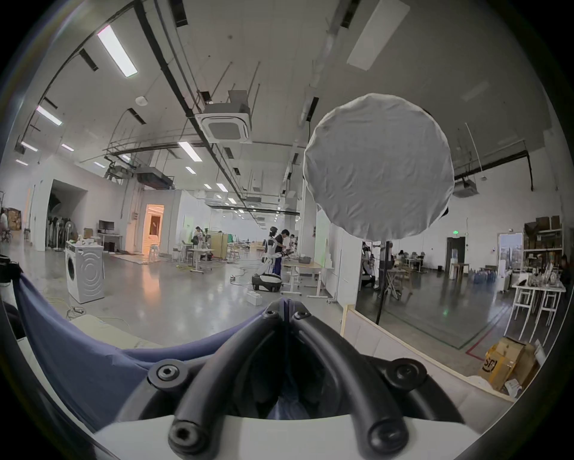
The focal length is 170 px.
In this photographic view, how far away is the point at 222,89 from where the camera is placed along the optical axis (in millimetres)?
3496

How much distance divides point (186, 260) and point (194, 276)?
199.4 cm

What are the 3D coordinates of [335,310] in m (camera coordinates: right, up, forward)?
(0.905, -1.492, 2.858)

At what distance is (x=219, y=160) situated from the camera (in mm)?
5378

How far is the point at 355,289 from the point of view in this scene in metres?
2.41

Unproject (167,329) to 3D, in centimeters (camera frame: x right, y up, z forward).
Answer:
(-150.9, -125.1, 153.8)

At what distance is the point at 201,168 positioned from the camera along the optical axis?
22.445ft

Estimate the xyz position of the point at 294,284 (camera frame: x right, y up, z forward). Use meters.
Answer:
(0.177, -1.410, 4.304)

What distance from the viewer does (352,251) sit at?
2.70 meters

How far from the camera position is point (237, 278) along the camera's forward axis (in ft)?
15.55

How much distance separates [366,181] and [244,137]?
3114mm

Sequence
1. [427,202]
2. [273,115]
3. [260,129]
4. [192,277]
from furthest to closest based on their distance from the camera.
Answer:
[260,129] → [273,115] → [192,277] → [427,202]

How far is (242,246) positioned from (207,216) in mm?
2165

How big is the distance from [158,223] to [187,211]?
1440 millimetres

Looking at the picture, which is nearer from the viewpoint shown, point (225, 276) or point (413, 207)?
point (413, 207)

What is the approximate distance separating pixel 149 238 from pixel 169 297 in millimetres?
5166

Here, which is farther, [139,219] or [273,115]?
[139,219]

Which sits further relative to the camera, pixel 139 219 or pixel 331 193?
pixel 139 219

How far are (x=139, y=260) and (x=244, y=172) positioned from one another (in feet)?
20.77

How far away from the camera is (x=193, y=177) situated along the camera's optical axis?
6891 millimetres

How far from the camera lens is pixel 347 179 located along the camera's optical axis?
83.9 centimetres

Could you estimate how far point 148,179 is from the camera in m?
5.14

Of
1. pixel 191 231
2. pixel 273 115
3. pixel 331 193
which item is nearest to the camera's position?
pixel 331 193
